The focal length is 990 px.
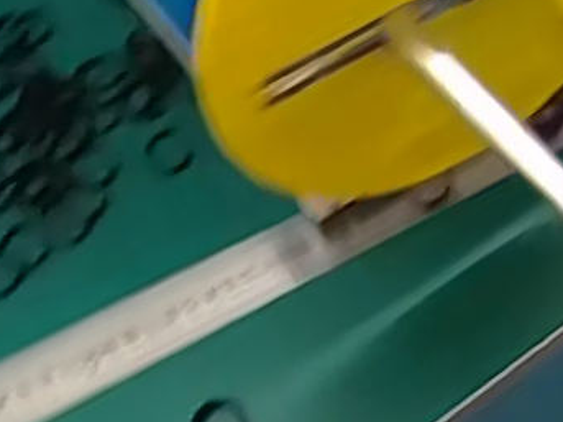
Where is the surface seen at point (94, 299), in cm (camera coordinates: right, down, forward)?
(-9.0, 4.3, 52.9)

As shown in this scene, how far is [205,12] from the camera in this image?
0.304m

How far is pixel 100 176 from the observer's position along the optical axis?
1.790ft

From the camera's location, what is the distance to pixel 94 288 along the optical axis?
1.738ft

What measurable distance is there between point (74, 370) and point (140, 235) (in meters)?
0.077

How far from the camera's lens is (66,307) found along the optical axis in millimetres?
528

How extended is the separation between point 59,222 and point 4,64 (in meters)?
0.116

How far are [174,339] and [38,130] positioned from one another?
0.149 m

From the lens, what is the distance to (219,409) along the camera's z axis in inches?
17.98

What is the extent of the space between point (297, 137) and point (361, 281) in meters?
0.141

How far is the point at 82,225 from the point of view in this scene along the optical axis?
53.3 cm

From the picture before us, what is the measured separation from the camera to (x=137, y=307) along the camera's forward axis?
0.499 m

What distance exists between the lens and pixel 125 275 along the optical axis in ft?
1.744

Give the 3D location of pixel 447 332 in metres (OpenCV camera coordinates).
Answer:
(0.121, 0.089, 0.720)

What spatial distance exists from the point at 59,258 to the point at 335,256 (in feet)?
0.448

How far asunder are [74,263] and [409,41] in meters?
0.252

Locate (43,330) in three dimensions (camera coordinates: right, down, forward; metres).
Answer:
(-0.112, 0.058, 0.524)

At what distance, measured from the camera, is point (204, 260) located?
51.4 cm
